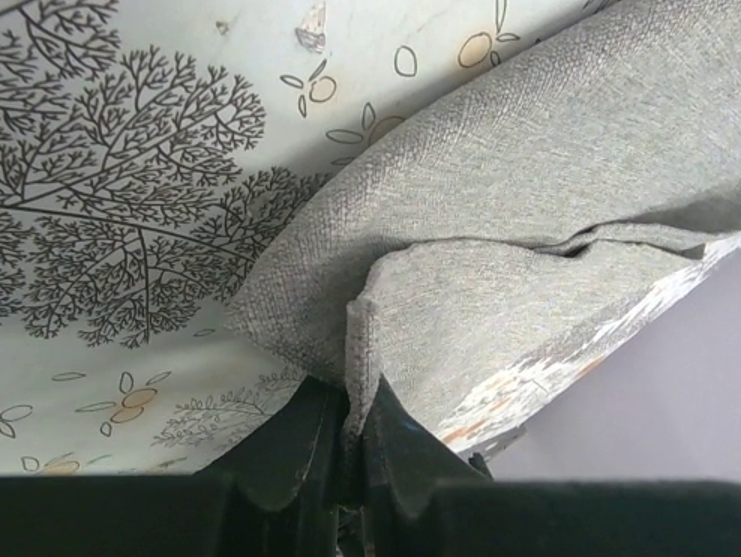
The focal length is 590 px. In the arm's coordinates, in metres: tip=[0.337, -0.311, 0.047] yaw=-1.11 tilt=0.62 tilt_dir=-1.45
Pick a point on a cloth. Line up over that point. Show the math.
Cloth: at (624, 144)
Going straight down, the gripper lands at: (330, 346)
Offset right in the image ≈ 0.116 m
Offset up in the image ≈ -0.001 m
Image right, in the arm's axes = (cos(yaw), sin(yaw)) = (cos(-1.11), sin(-1.11)) = (0.445, -0.896)
Image up, in the arm's axes = (-sin(yaw), cos(yaw)) = (0.896, 0.445)
Move = offset right × image right + offset up × image up = 0.116 × (0.445, -0.896) + (-0.001) × (0.896, 0.445) = (0.051, -0.104) m
Target = tip + move = (0.337, -0.311) + (0.051, -0.104) = (0.388, -0.415) m
Length of the move = √(0.051² + (-0.104)²) = 0.116 m
Lined up to begin with (within 0.02 m)? 0.116 ≥ 0.02, so no
